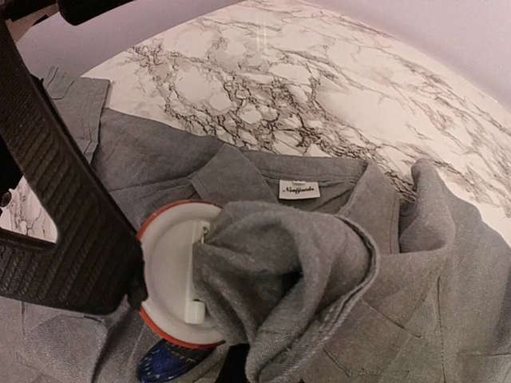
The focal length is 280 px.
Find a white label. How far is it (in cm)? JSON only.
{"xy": [290, 189], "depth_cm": 22.4}
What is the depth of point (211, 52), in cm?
36.7
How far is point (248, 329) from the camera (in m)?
0.078
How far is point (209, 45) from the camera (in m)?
0.378
